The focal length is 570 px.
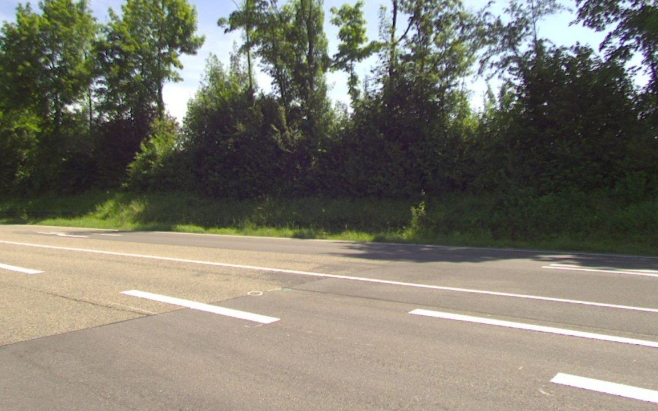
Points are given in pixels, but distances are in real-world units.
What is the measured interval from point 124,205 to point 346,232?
15.8 meters

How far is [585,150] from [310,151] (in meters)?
10.4

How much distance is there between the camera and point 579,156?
720 inches

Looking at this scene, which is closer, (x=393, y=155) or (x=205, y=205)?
(x=393, y=155)

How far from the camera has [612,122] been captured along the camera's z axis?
18.3m

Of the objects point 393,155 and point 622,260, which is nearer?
point 622,260

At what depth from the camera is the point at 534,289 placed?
329 inches

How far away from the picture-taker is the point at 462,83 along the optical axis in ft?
70.7

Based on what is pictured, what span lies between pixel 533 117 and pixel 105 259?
14.5 m

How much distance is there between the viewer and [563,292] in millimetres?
8096

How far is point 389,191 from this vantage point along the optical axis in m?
21.8

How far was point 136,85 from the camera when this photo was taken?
109ft

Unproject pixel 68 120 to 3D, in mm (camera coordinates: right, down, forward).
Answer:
(-17296, -5471, 36449)

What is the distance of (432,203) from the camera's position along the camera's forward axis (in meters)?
20.9

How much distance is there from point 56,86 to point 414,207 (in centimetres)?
2549

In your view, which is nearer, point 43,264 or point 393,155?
point 43,264

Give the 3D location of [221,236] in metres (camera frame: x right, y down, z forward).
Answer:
(-4.02, 1.15, 21.08)

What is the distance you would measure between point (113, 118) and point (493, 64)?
2449cm

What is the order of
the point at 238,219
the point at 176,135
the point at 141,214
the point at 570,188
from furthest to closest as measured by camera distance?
the point at 176,135 → the point at 141,214 → the point at 238,219 → the point at 570,188

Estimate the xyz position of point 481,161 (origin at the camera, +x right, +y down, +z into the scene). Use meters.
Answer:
(5.20, -1.50, 20.02)

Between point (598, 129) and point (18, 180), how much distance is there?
37657 millimetres

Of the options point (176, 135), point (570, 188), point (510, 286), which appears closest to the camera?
point (510, 286)

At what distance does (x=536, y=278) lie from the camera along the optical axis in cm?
944
